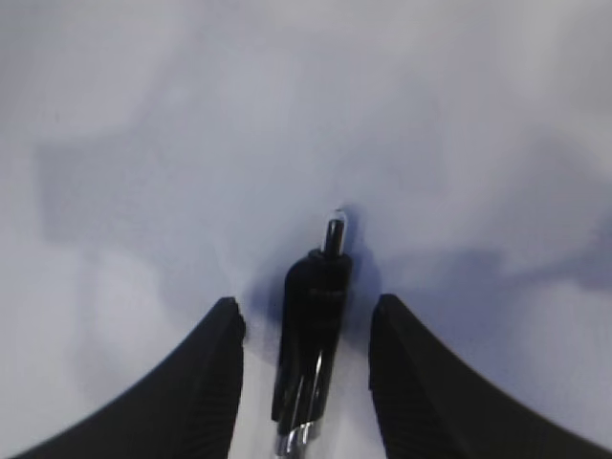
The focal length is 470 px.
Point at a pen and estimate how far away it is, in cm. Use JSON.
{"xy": [315, 358], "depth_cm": 11.6}
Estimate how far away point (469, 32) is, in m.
0.11
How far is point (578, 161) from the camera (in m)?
0.11
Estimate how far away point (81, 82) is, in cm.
12.3
